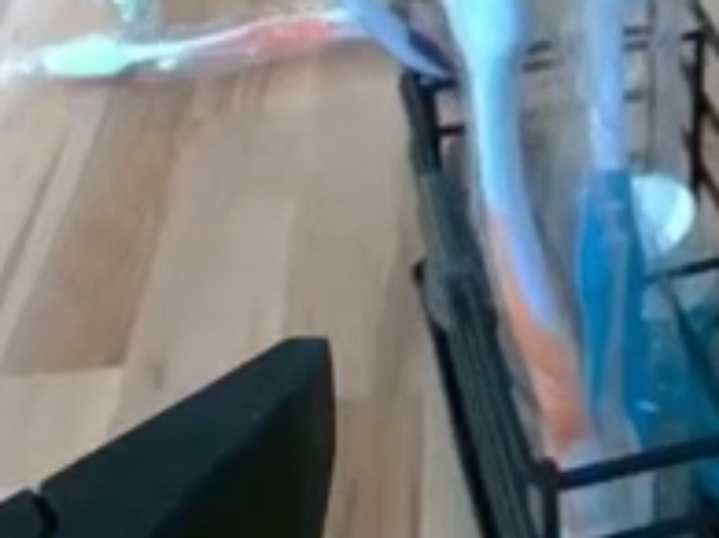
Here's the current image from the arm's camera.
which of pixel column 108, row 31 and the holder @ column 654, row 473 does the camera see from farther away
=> Pixel column 108, row 31
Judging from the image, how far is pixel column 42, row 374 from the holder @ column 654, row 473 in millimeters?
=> 218mm
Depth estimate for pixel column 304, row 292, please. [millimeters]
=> 378mm
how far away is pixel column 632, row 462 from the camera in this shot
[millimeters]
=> 194mm
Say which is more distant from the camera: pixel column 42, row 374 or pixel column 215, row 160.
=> Pixel column 215, row 160
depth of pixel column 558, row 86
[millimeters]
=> 172mm
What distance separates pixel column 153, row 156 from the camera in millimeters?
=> 441mm
